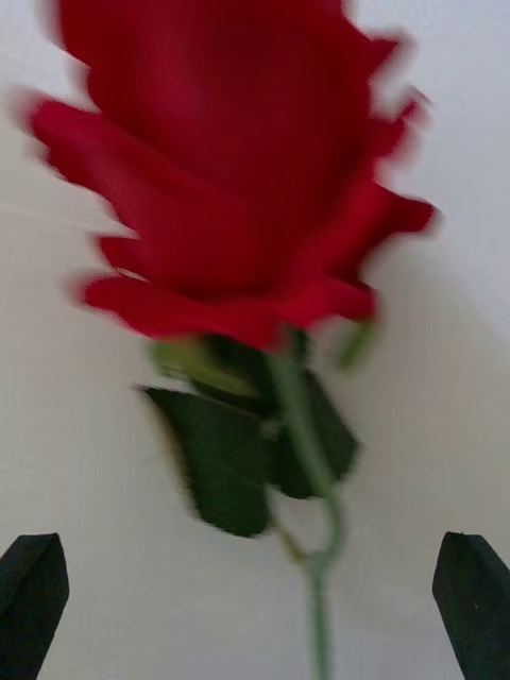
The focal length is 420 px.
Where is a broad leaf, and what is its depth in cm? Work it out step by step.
Pixel: (225, 461)
Endpoints: (185, 468), (261, 435)
Size in the image = √((261 − 185)² + (468 − 435)²) = 83 px
Real size ≈ 2.3 cm
Depth = focal length × real size / size in the image = 420 × 2.3 / 83 = 11.6 cm
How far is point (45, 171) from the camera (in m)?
0.119
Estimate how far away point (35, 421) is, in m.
0.128
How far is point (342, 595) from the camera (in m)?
0.148
